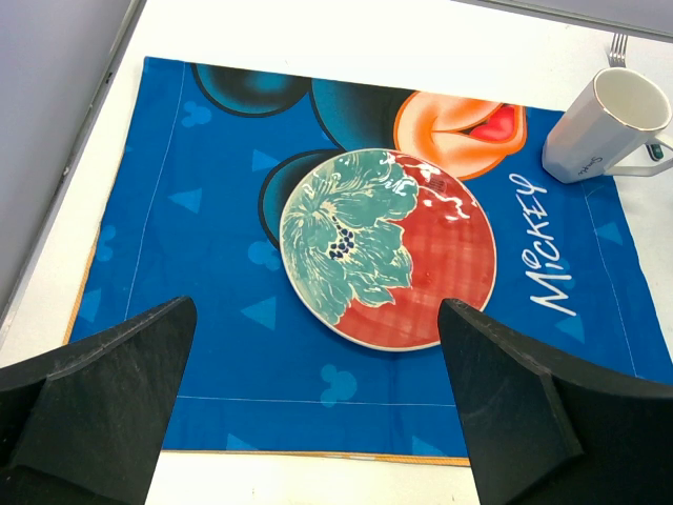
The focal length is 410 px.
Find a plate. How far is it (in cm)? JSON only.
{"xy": [386, 237], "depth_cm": 42.1}
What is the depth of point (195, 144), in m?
0.446
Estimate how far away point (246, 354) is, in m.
0.364
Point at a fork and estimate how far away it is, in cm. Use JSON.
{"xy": [617, 49], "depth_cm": 61.3}
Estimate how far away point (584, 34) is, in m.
0.619
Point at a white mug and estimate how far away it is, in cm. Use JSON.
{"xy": [627, 105], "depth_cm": 43.6}
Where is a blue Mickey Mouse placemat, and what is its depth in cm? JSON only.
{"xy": [223, 141], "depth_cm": 45.2}
